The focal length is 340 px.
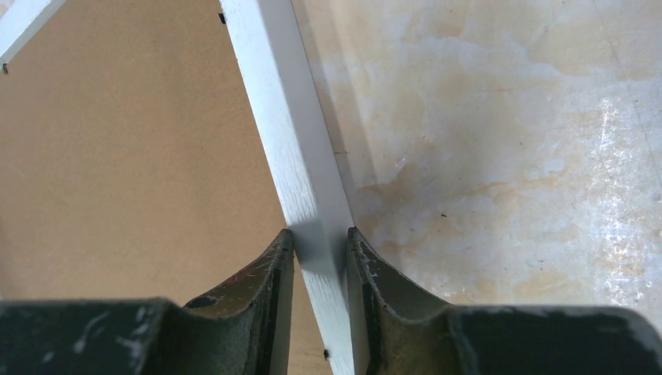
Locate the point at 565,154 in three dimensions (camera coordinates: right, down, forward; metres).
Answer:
(0.080, -0.012, 0.114)

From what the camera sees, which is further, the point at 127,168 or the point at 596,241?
the point at 127,168

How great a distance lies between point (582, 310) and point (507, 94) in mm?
103

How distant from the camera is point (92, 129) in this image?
0.211 meters

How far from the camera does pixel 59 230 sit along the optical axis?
10.24 inches

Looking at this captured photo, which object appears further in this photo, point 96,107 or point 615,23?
point 96,107

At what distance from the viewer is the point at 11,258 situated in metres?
0.315

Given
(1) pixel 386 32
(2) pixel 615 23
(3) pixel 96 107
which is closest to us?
(2) pixel 615 23

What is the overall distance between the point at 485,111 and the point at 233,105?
0.360 feet

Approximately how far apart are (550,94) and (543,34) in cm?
2.0

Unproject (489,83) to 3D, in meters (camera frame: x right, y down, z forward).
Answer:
(0.057, -0.038, 0.120)

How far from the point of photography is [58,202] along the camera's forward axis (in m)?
0.250

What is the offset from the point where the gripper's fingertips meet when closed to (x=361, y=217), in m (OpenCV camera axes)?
(0.018, -0.008, 0.007)

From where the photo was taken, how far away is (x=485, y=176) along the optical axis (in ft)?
0.418

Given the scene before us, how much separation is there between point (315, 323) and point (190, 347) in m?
0.139

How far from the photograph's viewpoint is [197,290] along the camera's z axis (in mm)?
202

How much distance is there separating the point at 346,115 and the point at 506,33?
6.6 cm

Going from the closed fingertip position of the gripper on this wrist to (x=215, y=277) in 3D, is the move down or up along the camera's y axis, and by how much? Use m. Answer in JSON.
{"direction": "down", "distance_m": 0.030}

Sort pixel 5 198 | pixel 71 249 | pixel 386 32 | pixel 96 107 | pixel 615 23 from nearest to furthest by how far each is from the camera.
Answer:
pixel 615 23 < pixel 386 32 < pixel 96 107 < pixel 71 249 < pixel 5 198

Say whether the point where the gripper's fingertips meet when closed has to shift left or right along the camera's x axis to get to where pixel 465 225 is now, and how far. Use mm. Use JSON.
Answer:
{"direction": "right", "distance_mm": 58}

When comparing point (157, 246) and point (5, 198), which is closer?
point (157, 246)

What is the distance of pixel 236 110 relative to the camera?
0.159m

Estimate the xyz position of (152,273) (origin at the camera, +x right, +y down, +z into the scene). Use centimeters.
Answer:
(-11.7, 5.5, 22.0)

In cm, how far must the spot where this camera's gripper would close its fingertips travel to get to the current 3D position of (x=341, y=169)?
3.2

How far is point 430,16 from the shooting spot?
0.124 metres

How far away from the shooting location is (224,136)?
16.6cm
